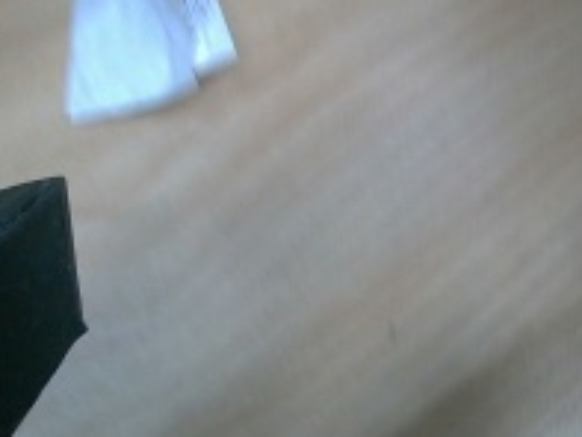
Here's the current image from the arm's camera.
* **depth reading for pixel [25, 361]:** 7.9 cm
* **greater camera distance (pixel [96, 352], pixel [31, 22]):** pixel [31, 22]
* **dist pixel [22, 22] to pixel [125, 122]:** 4.5 cm
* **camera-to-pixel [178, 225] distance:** 14.6 cm
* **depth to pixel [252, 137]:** 15.5 cm
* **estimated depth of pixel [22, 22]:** 17.1 cm
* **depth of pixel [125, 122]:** 15.8 cm
